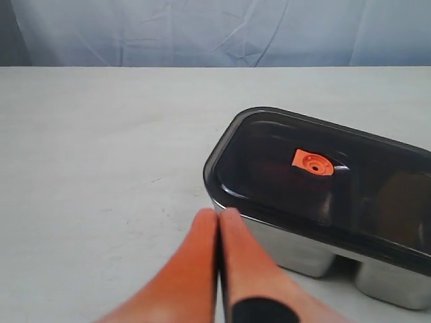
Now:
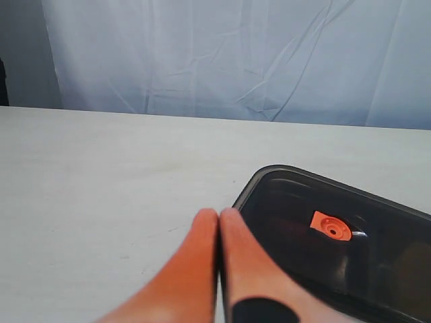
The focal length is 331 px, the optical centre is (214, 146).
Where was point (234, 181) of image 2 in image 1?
[215, 128]
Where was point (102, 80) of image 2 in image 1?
[69, 31]
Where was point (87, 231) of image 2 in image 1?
[65, 187]
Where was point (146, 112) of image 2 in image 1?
[121, 64]
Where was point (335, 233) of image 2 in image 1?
[317, 169]
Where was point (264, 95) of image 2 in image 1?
[244, 40]
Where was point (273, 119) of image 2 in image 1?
[255, 65]
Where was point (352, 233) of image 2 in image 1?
[334, 168]
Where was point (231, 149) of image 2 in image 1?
[212, 97]
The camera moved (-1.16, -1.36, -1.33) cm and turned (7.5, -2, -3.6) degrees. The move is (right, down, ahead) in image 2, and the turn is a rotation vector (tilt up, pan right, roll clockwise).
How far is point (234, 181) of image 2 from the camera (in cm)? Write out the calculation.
Same point in image 1: (215, 128)
Lens distortion: small
Without the rotation = (215, 128) rotated by (-7.5, 2, 3.6) degrees = (226, 172)
Disparity in y = 172 - 181 = -9 px, too small to triangulate
Depth: about 49.3 cm
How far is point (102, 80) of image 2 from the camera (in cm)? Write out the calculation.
Same point in image 1: (69, 31)
Lens distortion: small
Without the rotation = (69, 31) rotated by (-7.5, 2, 3.6) degrees = (93, 71)
Disparity in x = 93 - 102 = -9 px, too small to triangulate
Depth: about 72.7 cm
